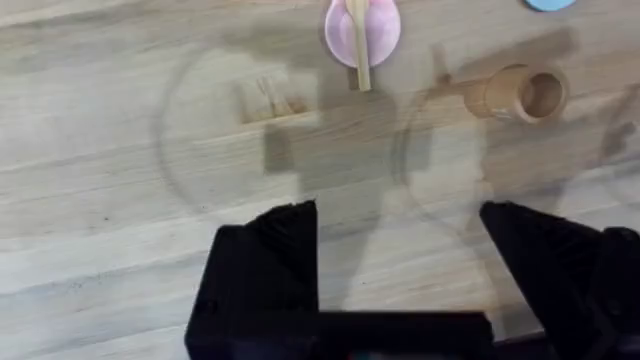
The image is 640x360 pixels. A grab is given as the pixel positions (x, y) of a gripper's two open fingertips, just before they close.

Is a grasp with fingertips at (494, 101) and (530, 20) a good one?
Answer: No

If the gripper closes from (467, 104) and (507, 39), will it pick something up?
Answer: No

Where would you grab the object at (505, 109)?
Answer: [[517, 130], [530, 56]]

